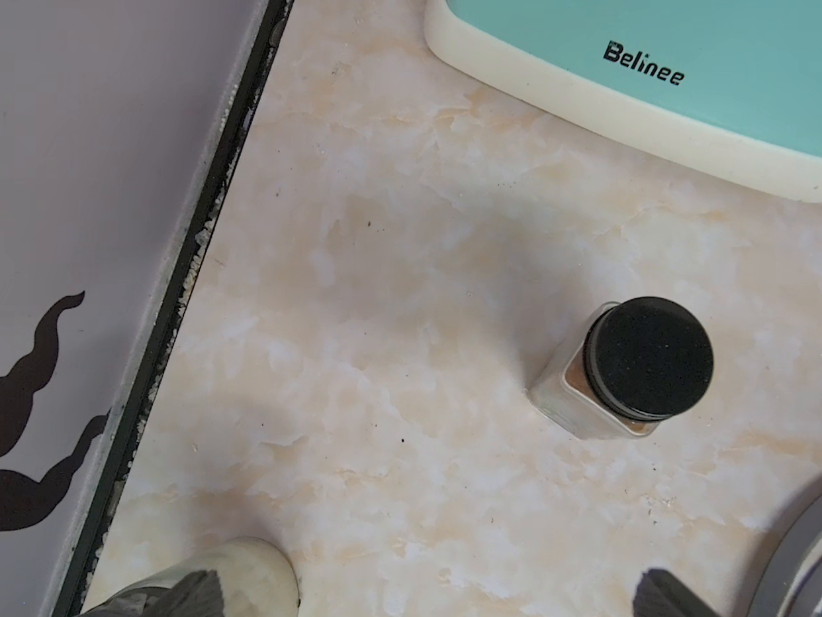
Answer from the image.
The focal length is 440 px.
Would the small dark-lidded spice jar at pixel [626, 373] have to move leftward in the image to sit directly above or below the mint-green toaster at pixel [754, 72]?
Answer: No.
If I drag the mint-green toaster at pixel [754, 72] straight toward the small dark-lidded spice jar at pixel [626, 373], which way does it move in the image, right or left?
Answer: Left.
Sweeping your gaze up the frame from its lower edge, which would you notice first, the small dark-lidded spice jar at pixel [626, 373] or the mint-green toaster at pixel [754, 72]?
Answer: The small dark-lidded spice jar.
